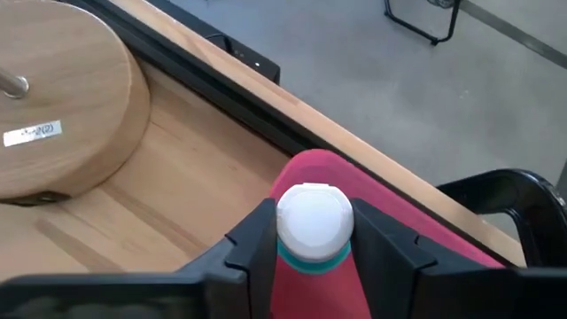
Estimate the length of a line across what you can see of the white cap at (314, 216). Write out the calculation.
Physical size ≈ 2.6 cm
Opposite edges: (314, 183), (314, 261)
Apparent size = 261 - 183 = 78 px
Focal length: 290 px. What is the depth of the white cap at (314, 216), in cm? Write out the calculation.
Depth = focal length × physical size / apparent size = 290 × 2.6 / 78 = 9.7 cm
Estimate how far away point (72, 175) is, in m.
0.17
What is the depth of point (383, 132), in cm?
118.3
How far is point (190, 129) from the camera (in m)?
0.22
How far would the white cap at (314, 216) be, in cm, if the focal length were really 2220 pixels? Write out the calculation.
Depth = focal length × physical size / apparent size = 2220 × 2.6 / 78 = 74.0 cm
